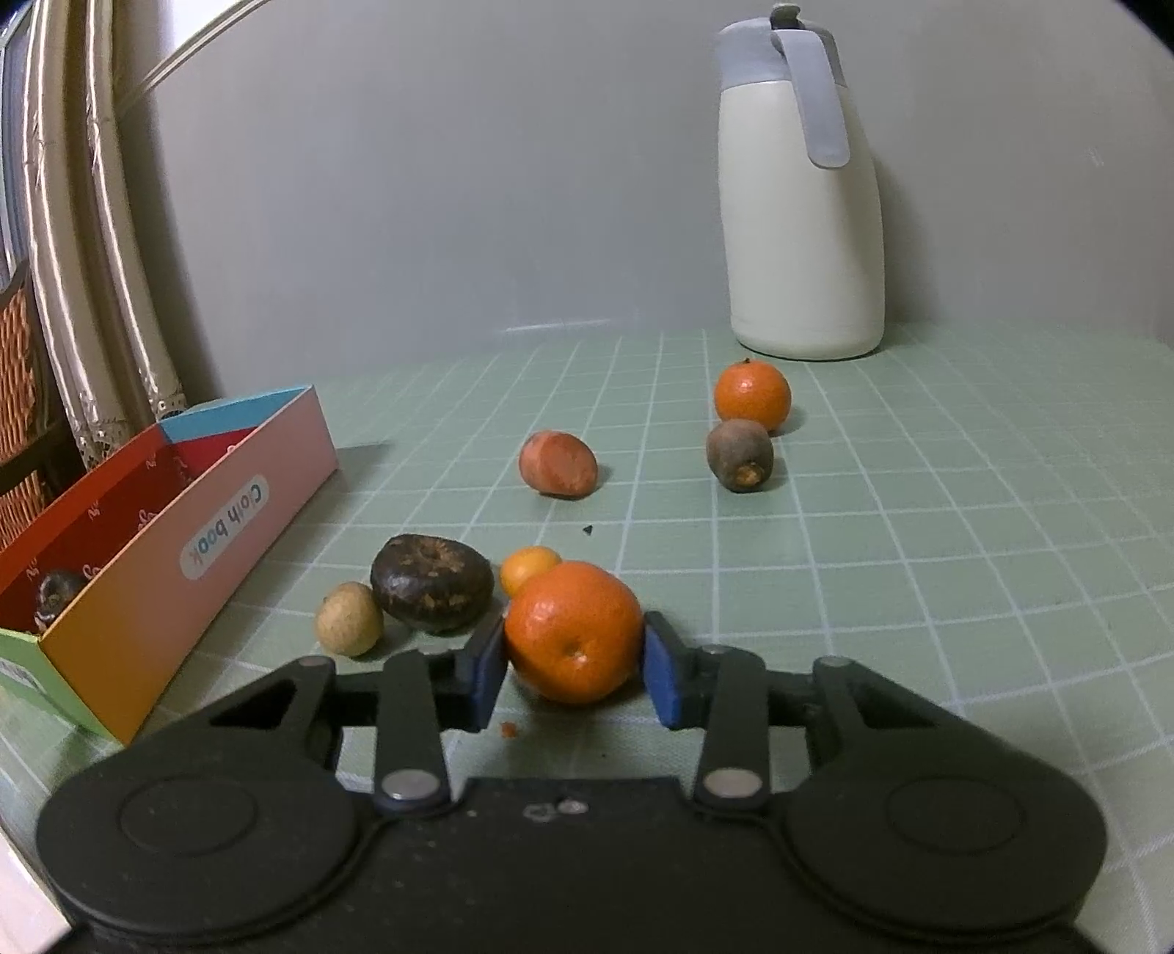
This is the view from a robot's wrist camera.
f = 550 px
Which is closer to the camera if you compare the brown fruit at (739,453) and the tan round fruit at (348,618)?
the tan round fruit
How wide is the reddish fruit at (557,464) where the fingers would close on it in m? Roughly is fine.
0.04 m
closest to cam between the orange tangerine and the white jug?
the orange tangerine
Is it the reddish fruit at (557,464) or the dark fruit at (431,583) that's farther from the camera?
the reddish fruit
